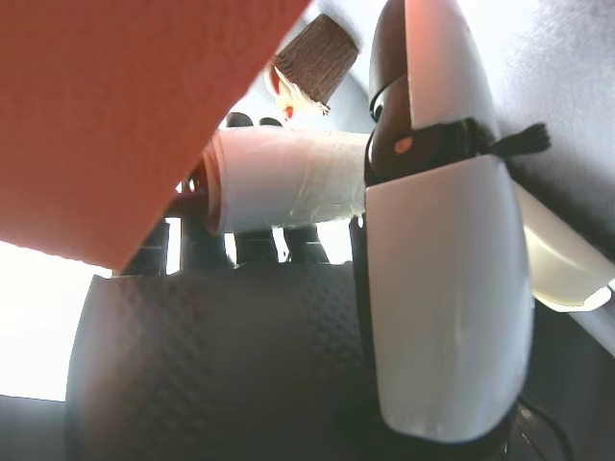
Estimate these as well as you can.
Give me the range from the camera to the surface at <311, 94>. Answer: around 26 cm
Depth estimate for the surface at <309, 54>, please. Answer: around 25 cm
How far would I have to move to get from the surface at <309, 54> to the surface at <292, 72> in a straight line? Answer: around 2 cm
